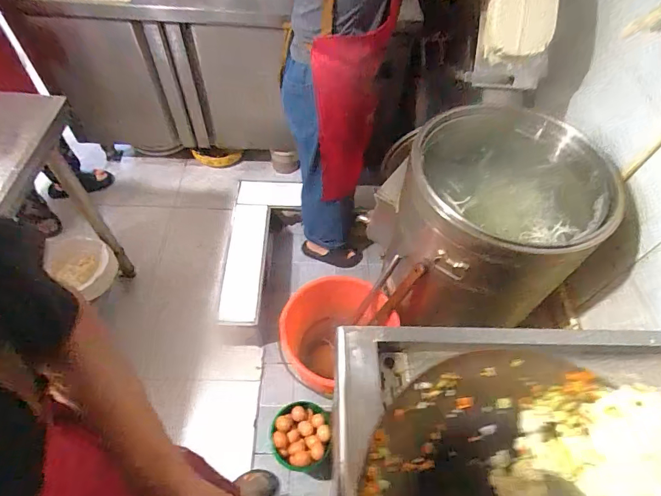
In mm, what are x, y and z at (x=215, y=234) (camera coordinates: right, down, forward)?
(-512, -60, 1735)

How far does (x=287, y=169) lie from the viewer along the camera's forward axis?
191.1 centimetres

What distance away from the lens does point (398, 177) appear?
4.143ft

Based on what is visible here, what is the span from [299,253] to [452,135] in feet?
2.72

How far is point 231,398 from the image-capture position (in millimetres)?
1353

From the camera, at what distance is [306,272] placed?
1.72 metres

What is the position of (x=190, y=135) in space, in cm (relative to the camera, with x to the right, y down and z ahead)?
(-62.8, -50.1, 174.6)

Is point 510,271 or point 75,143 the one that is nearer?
point 510,271

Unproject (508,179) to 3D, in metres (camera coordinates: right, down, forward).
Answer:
(0.506, -0.195, 1.110)

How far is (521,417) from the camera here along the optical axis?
0.54m

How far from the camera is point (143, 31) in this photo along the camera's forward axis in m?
1.30

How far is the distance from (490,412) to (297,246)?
1.23 metres

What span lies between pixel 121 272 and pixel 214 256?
15.07 inches

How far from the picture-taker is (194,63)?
140.3cm

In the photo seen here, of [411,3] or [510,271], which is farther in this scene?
[411,3]

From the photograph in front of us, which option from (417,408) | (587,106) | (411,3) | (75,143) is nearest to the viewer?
(417,408)

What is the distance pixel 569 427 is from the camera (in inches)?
19.95

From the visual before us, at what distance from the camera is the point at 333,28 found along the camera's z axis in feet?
3.19

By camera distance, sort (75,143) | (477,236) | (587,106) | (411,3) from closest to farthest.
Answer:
(477,236)
(587,106)
(411,3)
(75,143)

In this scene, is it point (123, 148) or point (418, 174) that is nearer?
point (418, 174)

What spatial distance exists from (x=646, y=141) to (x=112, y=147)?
1.94 metres

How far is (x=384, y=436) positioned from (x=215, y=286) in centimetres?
135.6

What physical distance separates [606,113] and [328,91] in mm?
777
